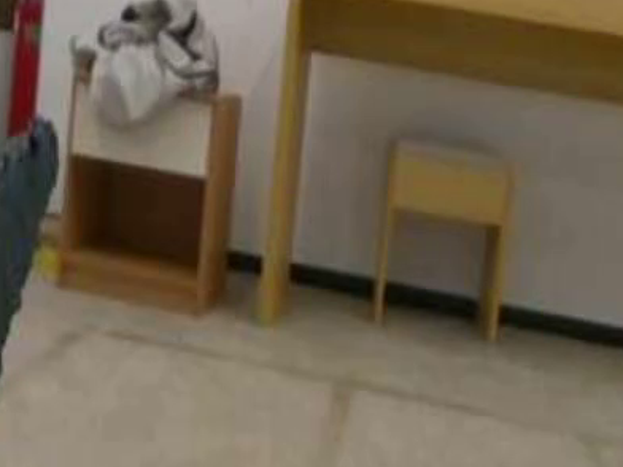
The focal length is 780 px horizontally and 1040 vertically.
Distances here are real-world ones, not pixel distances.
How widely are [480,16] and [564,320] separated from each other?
74.0 cm

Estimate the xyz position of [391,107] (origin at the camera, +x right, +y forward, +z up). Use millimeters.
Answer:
(247, 2374, 297)

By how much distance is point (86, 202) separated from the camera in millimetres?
2108

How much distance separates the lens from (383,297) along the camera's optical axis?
237.9 centimetres

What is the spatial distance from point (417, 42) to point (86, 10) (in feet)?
3.58

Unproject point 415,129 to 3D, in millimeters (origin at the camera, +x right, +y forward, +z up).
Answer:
(320, 2370, 244)

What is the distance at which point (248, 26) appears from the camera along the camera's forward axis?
2.42 m

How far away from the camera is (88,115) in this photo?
6.405 ft

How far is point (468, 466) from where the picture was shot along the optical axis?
57.19 inches

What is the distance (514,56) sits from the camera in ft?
7.17

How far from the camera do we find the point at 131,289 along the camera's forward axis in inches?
79.14

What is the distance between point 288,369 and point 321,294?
0.58 m

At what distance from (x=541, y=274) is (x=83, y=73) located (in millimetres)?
1392

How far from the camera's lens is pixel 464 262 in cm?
235.7

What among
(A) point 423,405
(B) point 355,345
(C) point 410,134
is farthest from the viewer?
(C) point 410,134

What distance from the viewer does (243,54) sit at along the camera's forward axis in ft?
7.98

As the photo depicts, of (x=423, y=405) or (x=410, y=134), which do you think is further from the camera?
(x=410, y=134)

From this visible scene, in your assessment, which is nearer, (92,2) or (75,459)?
(75,459)

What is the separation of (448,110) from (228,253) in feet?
2.51

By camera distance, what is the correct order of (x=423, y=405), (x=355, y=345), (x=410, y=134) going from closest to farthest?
(x=423, y=405) → (x=355, y=345) → (x=410, y=134)

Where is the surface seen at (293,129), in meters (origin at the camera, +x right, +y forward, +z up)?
(-0.050, 2.091, 0.215)

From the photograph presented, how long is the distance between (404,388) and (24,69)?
166.8cm

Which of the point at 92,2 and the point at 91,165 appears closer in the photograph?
the point at 91,165
